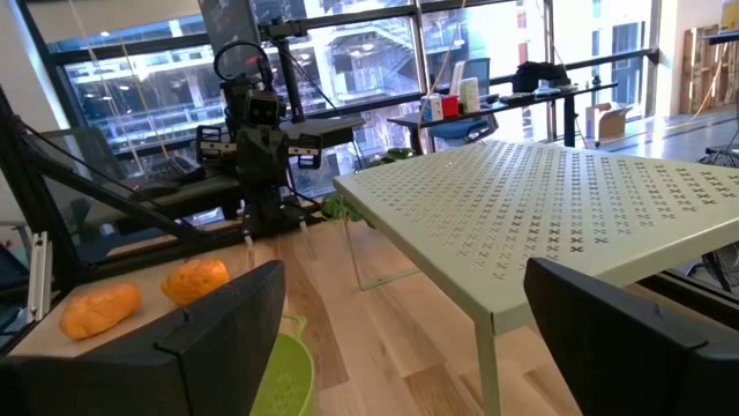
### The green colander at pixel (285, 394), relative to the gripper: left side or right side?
Easy: left.

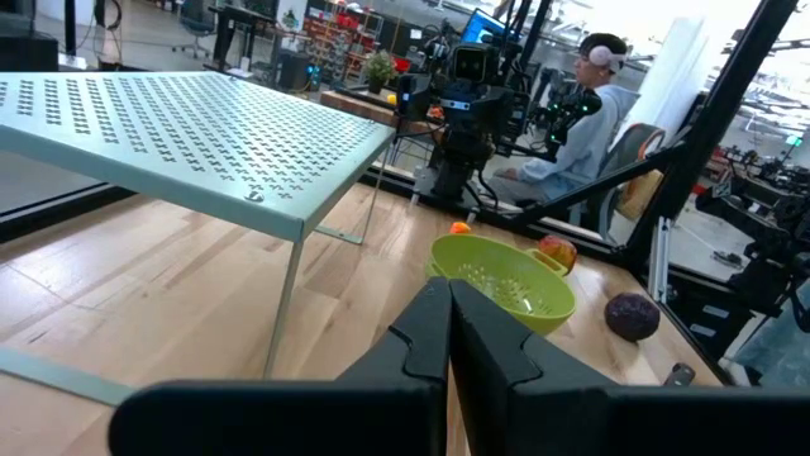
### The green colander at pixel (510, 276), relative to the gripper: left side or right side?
Easy: right.

